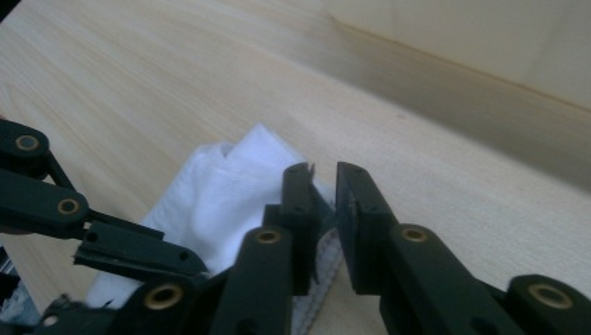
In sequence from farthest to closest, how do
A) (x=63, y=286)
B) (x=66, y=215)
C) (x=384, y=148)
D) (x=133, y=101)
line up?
1. (x=133, y=101)
2. (x=63, y=286)
3. (x=384, y=148)
4. (x=66, y=215)

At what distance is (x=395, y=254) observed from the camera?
6.3 centimetres

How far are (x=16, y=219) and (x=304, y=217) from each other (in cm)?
8.4

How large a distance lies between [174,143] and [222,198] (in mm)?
91

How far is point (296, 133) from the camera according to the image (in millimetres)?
154

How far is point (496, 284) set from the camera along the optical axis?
0.109 meters

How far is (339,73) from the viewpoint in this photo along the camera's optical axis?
0.157m

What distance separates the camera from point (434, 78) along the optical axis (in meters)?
0.141

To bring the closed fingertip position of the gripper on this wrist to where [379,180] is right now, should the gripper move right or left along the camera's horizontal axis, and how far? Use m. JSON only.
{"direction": "right", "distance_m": 0.029}

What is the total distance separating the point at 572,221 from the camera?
10.8 cm

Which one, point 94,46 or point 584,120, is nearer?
point 584,120

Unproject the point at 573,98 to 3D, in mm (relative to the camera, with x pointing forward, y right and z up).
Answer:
(114, 106, 26)

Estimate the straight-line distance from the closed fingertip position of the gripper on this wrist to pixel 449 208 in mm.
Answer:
55

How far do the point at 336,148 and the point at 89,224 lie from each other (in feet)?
0.335

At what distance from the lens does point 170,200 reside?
0.395 feet

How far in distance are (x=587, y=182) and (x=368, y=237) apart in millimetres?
99

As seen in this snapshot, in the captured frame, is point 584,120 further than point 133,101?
No

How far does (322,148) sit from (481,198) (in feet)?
0.229

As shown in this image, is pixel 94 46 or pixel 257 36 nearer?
pixel 257 36

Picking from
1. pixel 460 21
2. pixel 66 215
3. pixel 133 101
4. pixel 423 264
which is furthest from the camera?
pixel 133 101

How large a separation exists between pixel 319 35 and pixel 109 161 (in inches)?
5.82

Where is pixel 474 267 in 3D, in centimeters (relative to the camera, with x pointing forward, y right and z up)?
(11.3, 6.7, -3.7)

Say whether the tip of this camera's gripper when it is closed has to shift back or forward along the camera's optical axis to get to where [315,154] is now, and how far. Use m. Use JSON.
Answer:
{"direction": "forward", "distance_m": 0.035}

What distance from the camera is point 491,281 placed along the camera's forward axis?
0.360 feet

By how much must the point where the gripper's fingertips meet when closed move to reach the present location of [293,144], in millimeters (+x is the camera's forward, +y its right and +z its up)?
(40, -10, 18)

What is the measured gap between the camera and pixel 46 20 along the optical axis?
0.264 metres

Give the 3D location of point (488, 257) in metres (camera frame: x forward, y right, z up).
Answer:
(0.112, 0.072, -0.034)
